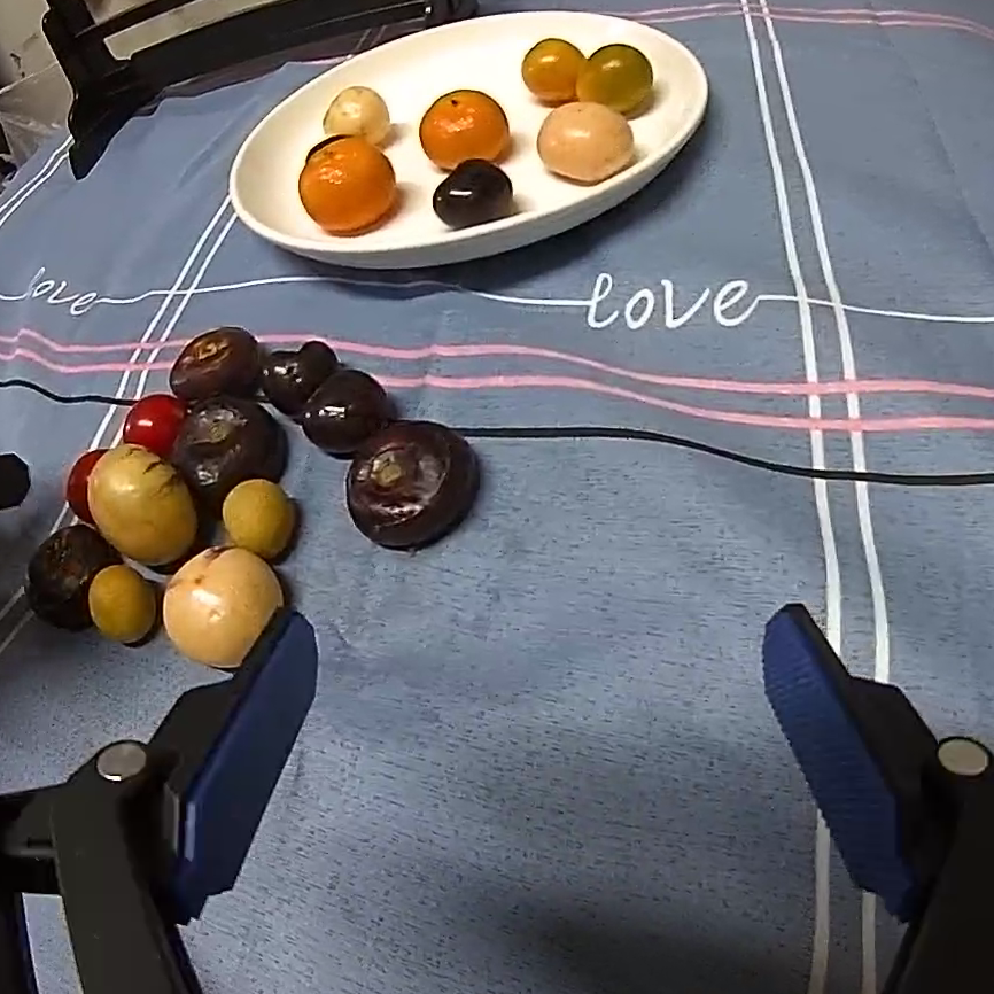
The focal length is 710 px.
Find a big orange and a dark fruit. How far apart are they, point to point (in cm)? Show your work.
Big orange: pixel (467, 124), depth ≈ 32.0 cm
Dark fruit: pixel (410, 487), depth ≈ 21.7 cm
Gap in the image plane ≈ 16.7 cm
Depth gap = 32.0 - 21.7 = 10.3 cm
Straight-line distance = √(gap in the image plane² + depth gap²) = √(16.7² + 10.3²) = 19.6 cm
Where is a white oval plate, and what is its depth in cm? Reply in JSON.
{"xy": [480, 52], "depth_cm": 41.0}
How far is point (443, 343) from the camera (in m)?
0.27
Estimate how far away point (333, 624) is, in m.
0.21
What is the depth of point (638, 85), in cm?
33.4
